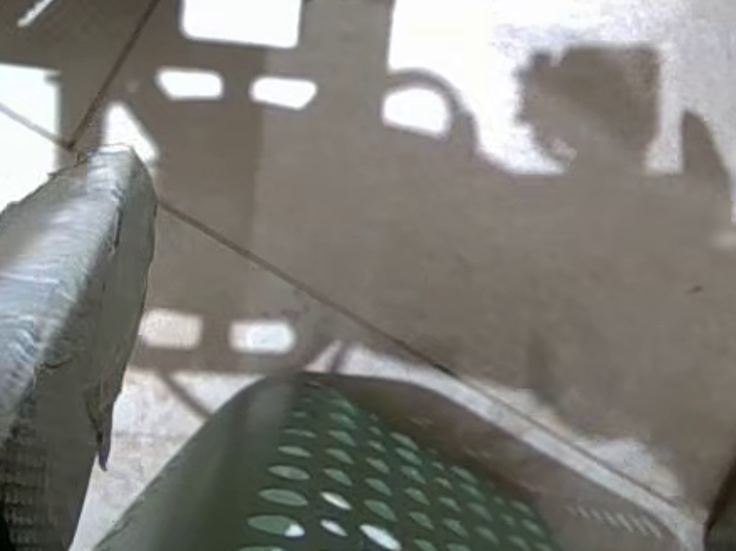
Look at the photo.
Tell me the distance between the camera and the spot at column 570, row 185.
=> Looks like 61.4 cm.
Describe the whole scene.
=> A pale tiled floor with thin dark joint lines is partly in bright light and partly under a large shadow with several gaps in it. A green plastic basket with rows of oval holes stands at the bottom of the view. On the left, a gripper finger wrapped in worn silvery material reaches into the picture.
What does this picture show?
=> A green plastic basket with oval holes sits on a pale tiled floor that is covered by a large shadow, with a silvery gripper finger at the left edge.
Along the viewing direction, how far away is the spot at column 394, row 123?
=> I'd estimate 61.2 cm.
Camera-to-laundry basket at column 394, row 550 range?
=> It's 41.4 cm away.
